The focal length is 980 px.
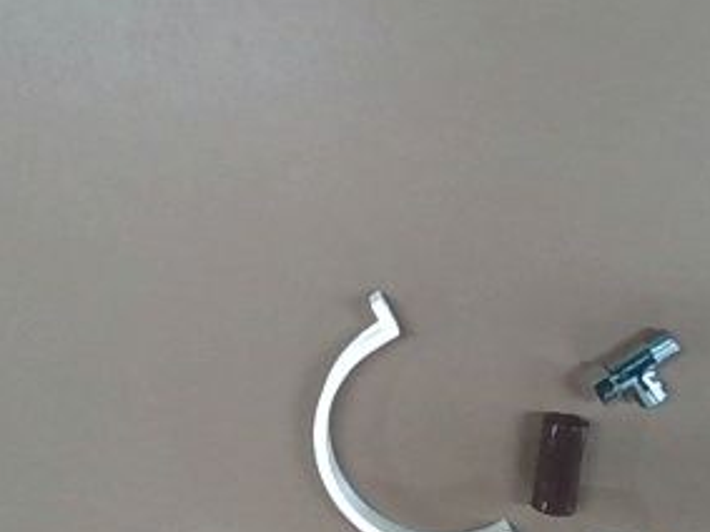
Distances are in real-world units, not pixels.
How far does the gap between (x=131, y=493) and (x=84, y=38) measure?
29.8cm

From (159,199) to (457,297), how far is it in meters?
0.20

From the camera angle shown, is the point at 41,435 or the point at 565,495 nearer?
the point at 565,495

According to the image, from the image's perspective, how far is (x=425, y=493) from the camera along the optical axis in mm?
640

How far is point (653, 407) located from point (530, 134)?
189 mm

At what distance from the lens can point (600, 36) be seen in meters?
0.59

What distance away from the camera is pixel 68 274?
637mm

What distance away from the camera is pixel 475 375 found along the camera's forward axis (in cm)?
62.7

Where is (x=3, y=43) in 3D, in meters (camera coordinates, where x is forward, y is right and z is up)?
(0.620, -0.220, 0.138)

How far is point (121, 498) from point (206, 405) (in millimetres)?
90

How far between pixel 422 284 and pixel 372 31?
0.16 meters

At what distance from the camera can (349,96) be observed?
2.001 ft

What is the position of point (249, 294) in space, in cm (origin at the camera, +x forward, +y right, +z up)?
(63.1, -6.8, -1.9)

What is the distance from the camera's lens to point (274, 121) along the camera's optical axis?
2.017ft

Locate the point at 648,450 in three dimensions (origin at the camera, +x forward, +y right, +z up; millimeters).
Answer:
(626, 192, -121)

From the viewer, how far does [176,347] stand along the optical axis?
638mm

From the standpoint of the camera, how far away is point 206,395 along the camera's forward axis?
25.23 inches

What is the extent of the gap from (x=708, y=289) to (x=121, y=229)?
375 mm

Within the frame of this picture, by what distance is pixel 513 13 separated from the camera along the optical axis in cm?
59.7
